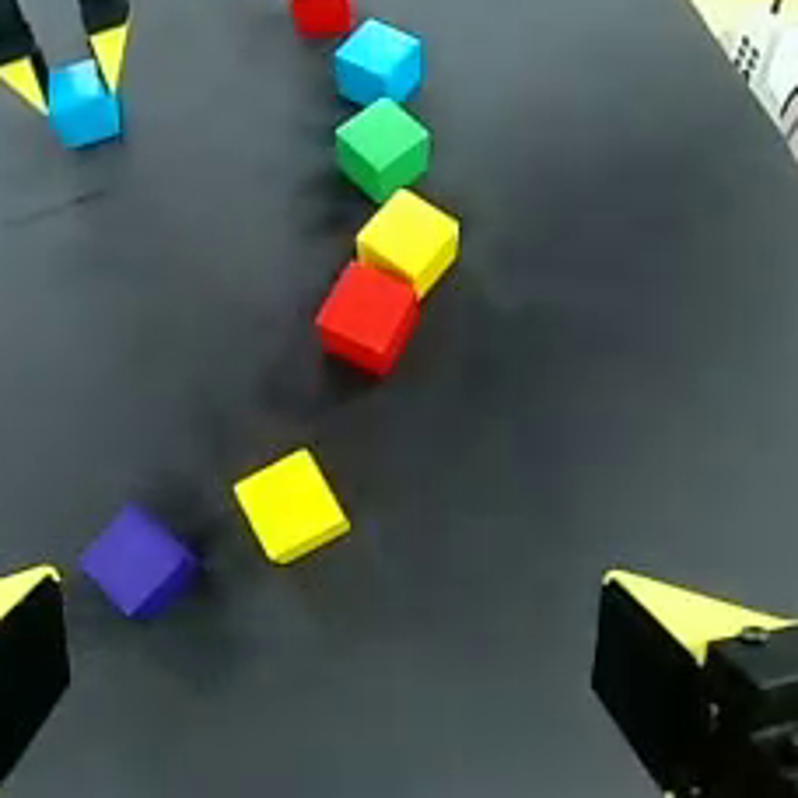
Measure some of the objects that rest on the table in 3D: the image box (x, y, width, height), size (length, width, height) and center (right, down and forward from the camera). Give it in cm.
green cube: [336, 98, 94, 105], [3.6, 3.4, 2.9], [-0.6, -10.7, 31.7] cm

